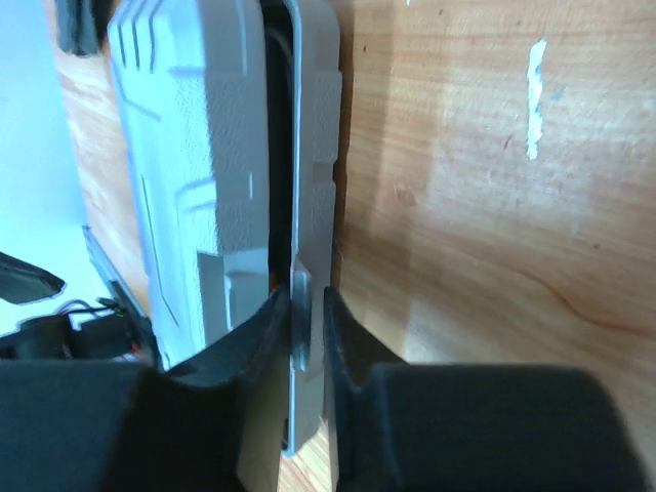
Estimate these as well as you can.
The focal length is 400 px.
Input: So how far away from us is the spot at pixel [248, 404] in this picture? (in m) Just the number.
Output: 0.060
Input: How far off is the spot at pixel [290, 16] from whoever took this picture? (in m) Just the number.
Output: 0.120
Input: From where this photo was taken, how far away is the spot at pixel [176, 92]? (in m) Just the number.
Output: 0.118
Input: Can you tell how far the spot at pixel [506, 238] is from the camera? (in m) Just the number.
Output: 0.106
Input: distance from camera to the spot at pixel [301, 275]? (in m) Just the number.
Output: 0.131
